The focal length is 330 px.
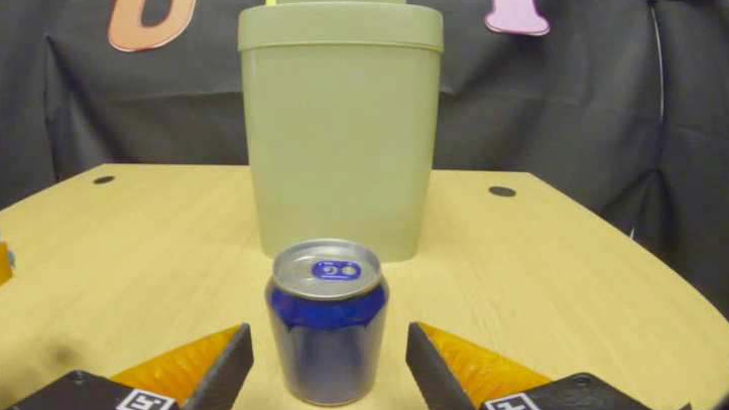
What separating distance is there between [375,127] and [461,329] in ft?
0.713

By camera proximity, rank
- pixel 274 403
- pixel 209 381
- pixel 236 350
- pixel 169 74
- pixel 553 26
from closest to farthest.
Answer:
pixel 209 381 < pixel 236 350 < pixel 274 403 < pixel 553 26 < pixel 169 74

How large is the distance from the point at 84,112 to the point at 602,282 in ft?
4.017

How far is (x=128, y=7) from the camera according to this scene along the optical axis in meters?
0.541

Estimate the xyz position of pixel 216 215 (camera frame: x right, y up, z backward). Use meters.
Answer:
(-0.221, -0.019, -0.446)

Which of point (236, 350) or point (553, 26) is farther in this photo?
point (553, 26)

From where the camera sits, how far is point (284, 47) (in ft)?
0.800

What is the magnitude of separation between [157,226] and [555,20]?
949 mm

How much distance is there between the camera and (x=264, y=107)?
0.884ft

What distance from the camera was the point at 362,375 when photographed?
0.164 metres

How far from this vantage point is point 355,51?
0.250m

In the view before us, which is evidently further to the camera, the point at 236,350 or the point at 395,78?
the point at 395,78

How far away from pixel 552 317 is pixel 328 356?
22.6 cm

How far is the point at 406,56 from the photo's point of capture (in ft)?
0.842

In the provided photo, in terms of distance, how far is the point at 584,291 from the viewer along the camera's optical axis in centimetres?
28.0

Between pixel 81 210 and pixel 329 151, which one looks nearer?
pixel 329 151

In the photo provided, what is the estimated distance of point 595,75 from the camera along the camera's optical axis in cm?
58.5

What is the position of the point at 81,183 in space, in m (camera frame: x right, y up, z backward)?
(-0.695, 0.050, -0.562)

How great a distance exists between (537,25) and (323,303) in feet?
2.588

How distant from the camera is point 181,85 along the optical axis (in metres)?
0.648

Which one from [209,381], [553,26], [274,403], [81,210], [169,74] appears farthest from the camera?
[169,74]

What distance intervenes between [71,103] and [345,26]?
37.25 inches

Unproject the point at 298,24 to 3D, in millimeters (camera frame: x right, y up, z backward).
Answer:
(-54, 178, -235)
